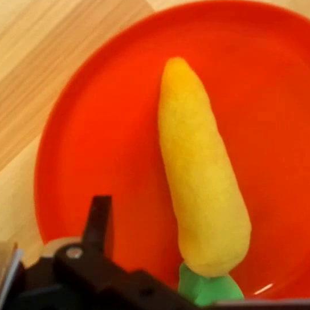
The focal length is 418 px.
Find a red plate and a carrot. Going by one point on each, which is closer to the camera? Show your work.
Red plate: at (294, 115), depth ≈ 22.7 cm
Carrot: at (203, 167), depth ≈ 19.9 cm
Comparison: 19.9 < 22.7
Answer: carrot
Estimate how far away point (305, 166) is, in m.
0.237
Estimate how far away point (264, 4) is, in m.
0.196
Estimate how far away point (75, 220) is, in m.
0.223
